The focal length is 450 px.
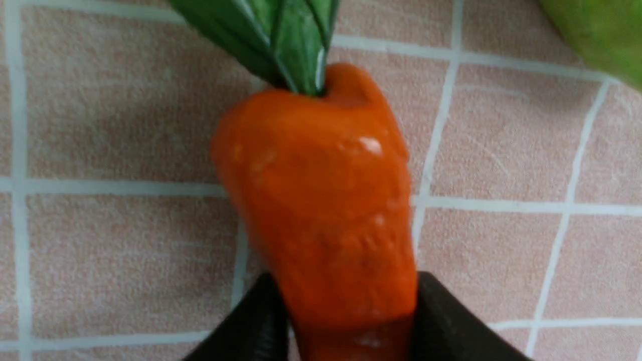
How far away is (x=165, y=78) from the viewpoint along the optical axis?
104 mm

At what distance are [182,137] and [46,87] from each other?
0.029 m

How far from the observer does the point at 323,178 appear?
0.254 ft

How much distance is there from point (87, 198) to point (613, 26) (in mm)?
127

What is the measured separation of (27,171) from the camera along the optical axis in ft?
0.332

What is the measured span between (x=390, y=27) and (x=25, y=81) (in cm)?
8.4

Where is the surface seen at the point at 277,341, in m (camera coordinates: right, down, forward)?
(-0.012, 0.033, 0.100)

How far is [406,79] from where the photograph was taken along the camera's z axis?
0.120 m

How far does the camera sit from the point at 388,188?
8.1cm

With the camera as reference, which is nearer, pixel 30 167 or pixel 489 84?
pixel 30 167

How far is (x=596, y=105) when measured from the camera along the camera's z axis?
0.453 feet

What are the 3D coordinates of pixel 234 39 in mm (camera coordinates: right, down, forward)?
(-17, -27, 83)

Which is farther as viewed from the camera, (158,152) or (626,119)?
(626,119)

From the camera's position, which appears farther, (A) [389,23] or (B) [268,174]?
(A) [389,23]

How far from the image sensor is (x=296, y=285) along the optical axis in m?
0.088

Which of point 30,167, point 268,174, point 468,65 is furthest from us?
point 468,65

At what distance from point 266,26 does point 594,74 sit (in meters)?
0.104

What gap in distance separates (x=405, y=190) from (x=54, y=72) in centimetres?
7.8

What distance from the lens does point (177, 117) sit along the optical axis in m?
0.107

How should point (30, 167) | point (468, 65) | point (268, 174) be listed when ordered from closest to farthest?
1. point (268, 174)
2. point (30, 167)
3. point (468, 65)

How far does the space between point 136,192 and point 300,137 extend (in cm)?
5.3

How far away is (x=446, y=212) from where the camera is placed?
13.4 cm

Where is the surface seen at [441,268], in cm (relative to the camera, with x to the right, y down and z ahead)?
(3.4, 2.4, 13.9)
